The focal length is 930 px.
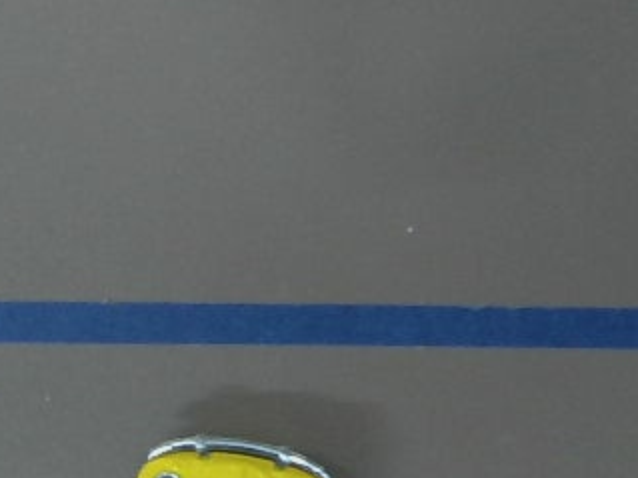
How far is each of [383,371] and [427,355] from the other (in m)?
0.011

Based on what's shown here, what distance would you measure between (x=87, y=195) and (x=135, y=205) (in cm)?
1.2

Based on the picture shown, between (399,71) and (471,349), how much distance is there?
0.230ft

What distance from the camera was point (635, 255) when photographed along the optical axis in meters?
0.229

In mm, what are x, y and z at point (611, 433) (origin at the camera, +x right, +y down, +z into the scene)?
(71, 47, 236)

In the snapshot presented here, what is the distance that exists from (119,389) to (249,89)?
3.14 inches

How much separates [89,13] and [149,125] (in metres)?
0.030

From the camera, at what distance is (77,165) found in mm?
221

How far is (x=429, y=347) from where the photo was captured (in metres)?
0.231

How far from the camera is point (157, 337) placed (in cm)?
22.8

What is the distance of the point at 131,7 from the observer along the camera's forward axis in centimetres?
21.6

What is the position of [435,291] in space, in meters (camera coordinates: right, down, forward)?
(0.028, 0.012, 0.229)

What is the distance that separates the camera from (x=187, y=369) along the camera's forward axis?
23.0cm

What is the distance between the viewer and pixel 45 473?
23.2 cm

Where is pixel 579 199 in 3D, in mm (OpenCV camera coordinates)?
(63, -10, 227)

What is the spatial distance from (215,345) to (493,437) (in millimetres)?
72

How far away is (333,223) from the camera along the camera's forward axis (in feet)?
0.740

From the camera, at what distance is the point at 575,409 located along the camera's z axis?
23.5 cm
